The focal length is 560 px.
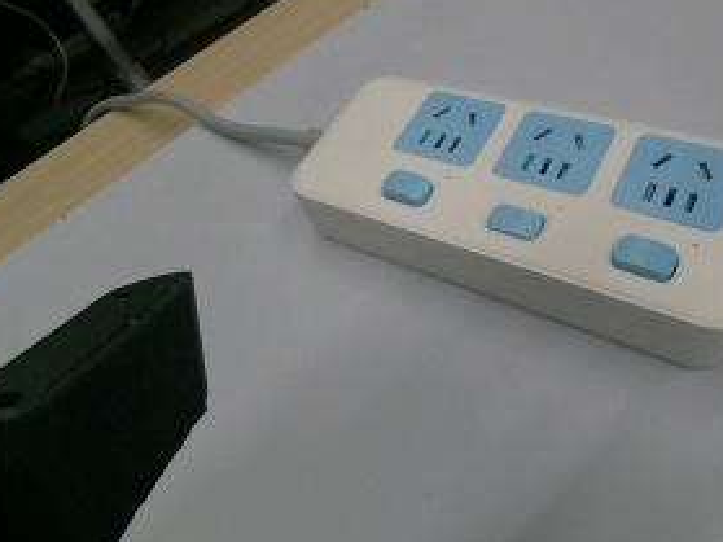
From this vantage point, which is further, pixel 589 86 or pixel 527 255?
pixel 589 86

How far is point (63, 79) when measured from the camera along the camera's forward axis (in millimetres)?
1520

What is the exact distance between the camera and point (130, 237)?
0.912 feet

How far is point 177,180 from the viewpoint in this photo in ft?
0.96

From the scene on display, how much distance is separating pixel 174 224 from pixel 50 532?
0.22 m

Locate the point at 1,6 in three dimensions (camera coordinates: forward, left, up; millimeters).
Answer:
(1341, 774, 573)

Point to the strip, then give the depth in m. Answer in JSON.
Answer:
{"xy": [550, 208], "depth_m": 0.180}

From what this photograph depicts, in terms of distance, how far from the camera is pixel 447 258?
19.5 centimetres

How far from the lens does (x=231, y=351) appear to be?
22.4 centimetres

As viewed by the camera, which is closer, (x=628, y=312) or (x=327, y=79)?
(x=628, y=312)

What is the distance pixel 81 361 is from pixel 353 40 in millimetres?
286

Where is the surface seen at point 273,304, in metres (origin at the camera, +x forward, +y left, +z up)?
(0.230, 0.034, -0.014)

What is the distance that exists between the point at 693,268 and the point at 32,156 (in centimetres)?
150.7

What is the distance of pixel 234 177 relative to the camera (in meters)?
0.28

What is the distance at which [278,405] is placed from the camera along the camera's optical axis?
0.20 m

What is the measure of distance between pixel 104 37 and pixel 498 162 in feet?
4.65

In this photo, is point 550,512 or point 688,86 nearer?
point 550,512

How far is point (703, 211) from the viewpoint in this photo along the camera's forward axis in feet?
0.53
